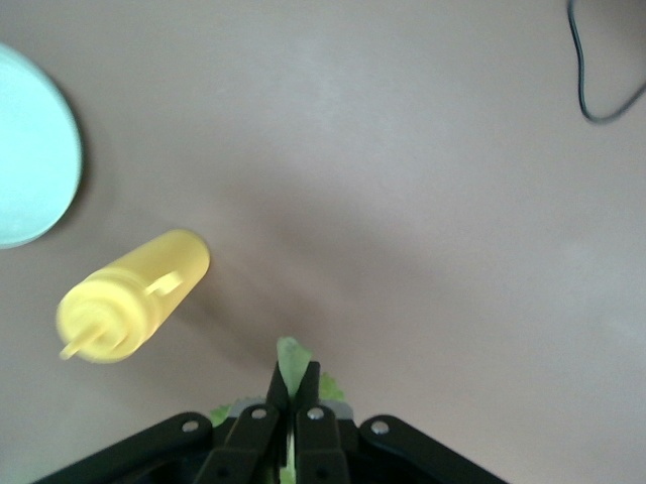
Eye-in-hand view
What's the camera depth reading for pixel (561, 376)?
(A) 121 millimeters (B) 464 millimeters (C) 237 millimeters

(B)

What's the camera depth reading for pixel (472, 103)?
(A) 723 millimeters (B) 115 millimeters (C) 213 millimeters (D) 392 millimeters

(D)

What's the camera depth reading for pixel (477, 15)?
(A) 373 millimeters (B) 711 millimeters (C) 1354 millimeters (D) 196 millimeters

(A)

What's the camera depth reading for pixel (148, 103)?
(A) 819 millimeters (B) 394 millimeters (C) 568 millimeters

(B)

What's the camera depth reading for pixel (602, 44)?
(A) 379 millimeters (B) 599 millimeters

(A)

